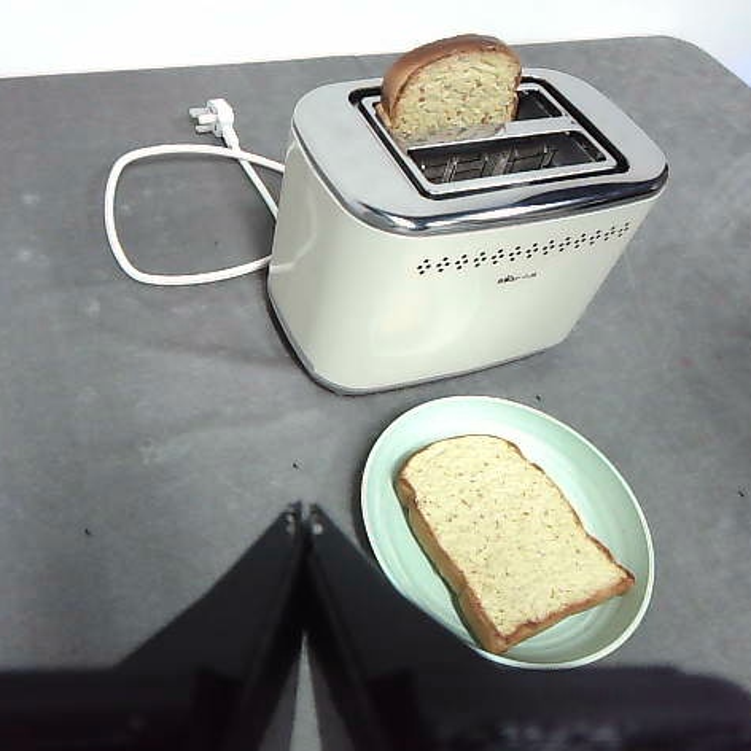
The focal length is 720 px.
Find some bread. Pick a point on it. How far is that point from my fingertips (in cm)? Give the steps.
Where the fingertips would meet: pixel (302, 528), depth ≈ 13.3 cm
Bread: pixel (494, 524), depth ≈ 47.4 cm
Ahead = object depth - fingertip depth = 47.4 - 13.3 = 34.1 cm
Right of the fingertips ≈ 12.5 cm
Down from the fingertips ≈ 6.6 cm
Total distance = sqrt(ahead^2 + right^2 + down^2) = sqrt(34.1^2 + 12.5^2 + 6.6^2) = 36.9 cm
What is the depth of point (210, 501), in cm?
48.7
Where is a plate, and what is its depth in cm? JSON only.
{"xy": [575, 465], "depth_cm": 52.2}
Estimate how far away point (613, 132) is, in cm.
49.7
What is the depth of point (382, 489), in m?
0.50
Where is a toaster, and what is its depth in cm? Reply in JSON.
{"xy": [444, 258], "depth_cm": 44.1}
